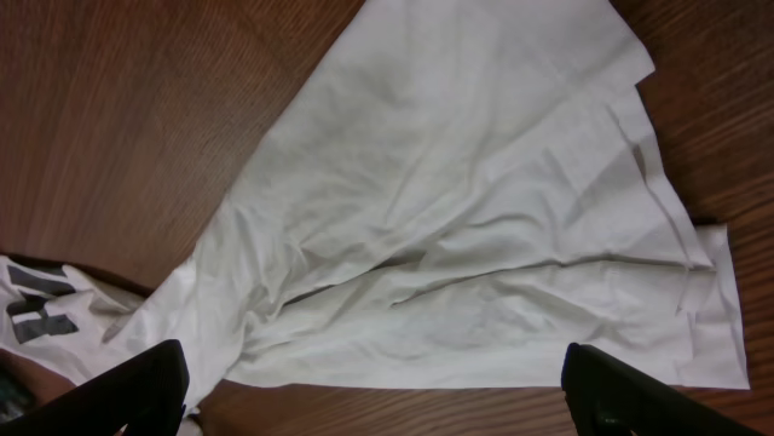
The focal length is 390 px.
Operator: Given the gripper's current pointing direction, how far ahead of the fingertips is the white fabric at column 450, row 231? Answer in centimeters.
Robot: Around 10.4 cm
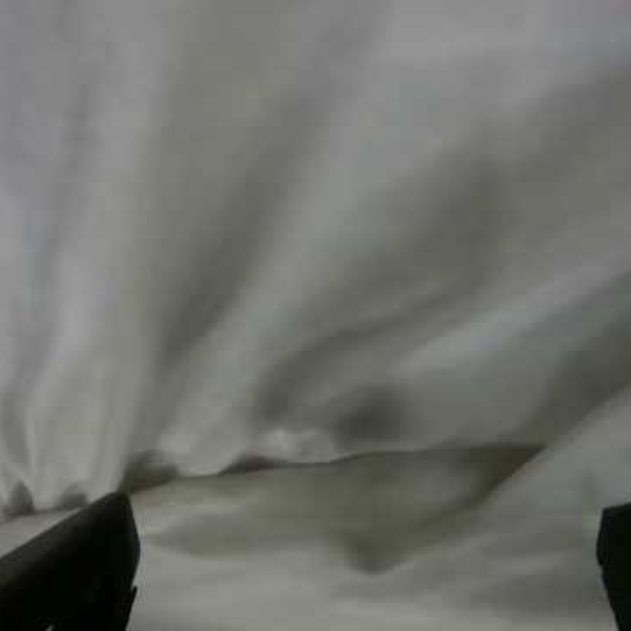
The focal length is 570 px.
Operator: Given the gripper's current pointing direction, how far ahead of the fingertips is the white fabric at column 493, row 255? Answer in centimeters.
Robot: Around 0.7 cm
